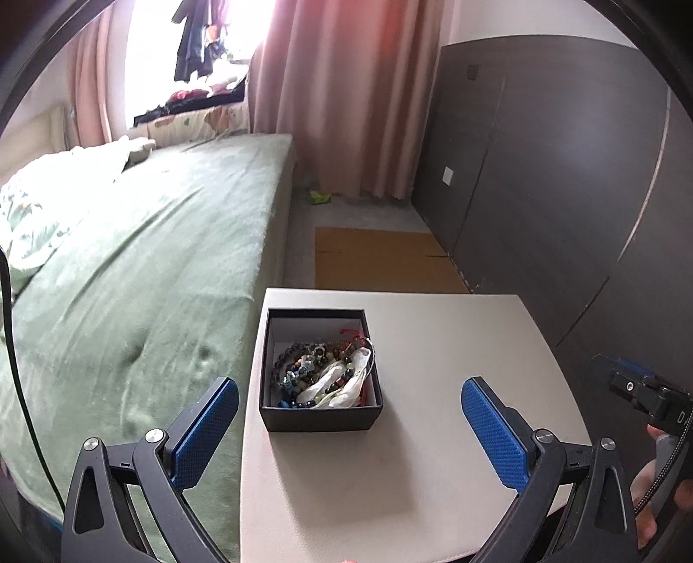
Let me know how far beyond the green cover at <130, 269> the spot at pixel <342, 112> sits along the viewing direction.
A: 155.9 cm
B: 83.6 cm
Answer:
B
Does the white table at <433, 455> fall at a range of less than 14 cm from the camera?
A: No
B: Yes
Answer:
A
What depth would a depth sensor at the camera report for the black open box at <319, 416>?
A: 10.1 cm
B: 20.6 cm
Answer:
B
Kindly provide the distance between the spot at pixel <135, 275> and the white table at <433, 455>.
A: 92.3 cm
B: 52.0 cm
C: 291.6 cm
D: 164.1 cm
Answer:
B
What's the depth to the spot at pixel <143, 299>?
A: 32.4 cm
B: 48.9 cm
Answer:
A
